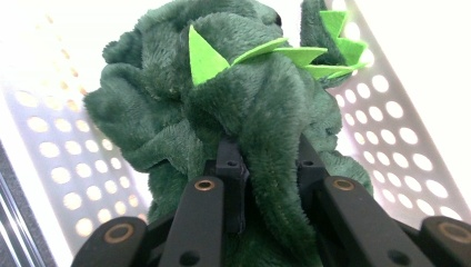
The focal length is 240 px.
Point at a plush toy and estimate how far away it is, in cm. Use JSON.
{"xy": [256, 82], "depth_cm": 8.0}
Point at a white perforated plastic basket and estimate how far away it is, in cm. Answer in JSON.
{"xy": [82, 186], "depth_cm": 12.9}
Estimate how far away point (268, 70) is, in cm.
8.2
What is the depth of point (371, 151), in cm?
15.2
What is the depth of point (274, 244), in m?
0.075
